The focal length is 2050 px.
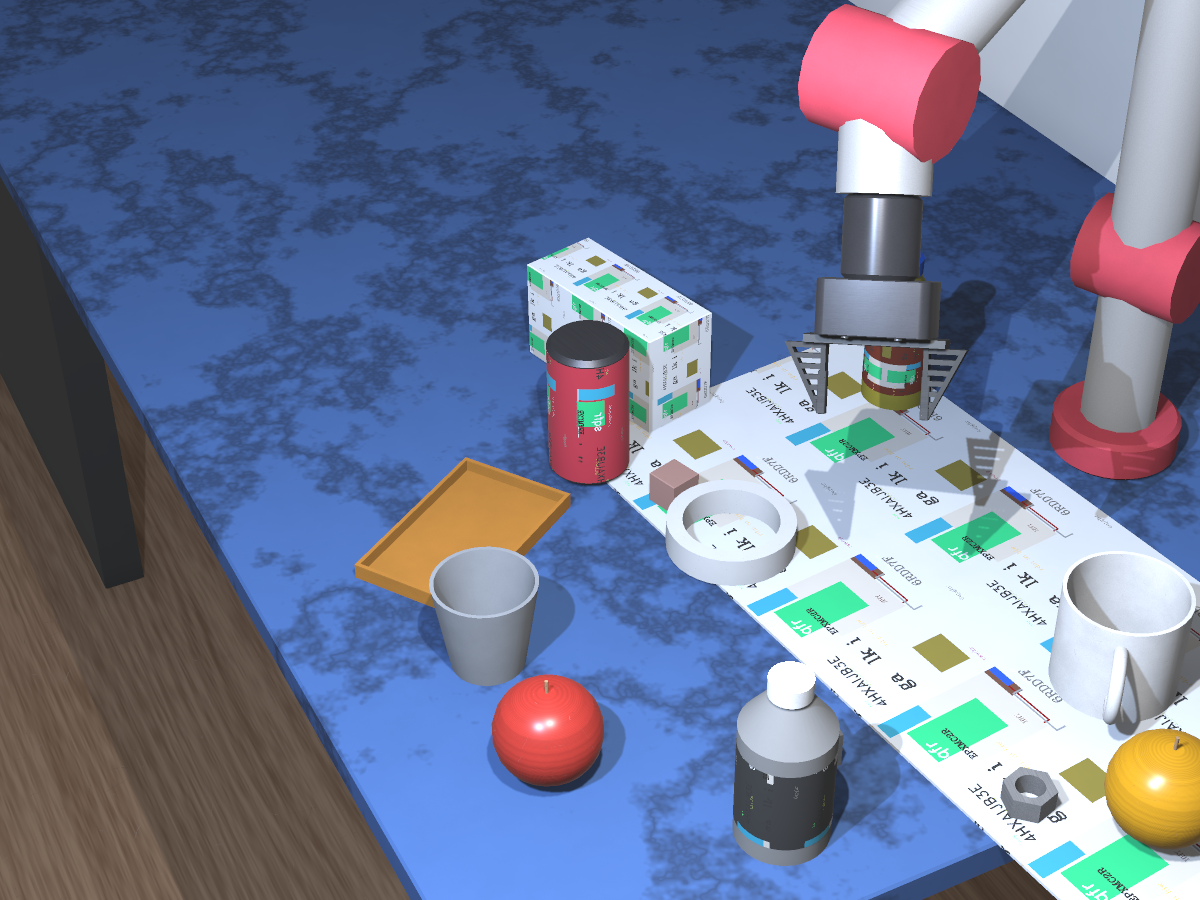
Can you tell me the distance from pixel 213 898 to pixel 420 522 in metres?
0.76

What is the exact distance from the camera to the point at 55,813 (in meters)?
2.30

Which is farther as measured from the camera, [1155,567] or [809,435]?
[809,435]

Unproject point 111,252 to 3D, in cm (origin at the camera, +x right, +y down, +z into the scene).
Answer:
(-46.8, -18.9, 196.9)

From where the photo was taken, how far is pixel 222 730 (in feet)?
7.88

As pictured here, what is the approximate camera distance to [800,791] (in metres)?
1.30

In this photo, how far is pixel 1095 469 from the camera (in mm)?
1667

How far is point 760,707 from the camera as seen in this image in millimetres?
1300

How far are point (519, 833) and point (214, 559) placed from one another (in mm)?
1363

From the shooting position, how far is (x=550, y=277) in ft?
5.74

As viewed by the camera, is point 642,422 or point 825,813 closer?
point 825,813

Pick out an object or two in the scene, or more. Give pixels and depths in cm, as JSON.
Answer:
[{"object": "mug", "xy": [1115, 659], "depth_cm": 139.4}, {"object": "cup", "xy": [485, 592], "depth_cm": 150.6}]

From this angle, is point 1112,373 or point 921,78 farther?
point 1112,373

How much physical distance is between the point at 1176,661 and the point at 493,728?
1.561ft

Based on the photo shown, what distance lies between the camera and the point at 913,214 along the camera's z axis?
1.29m

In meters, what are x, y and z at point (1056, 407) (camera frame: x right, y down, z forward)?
(0.377, -0.035, 1.696)

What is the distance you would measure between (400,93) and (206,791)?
0.81 meters

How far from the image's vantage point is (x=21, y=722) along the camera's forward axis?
2.42 meters
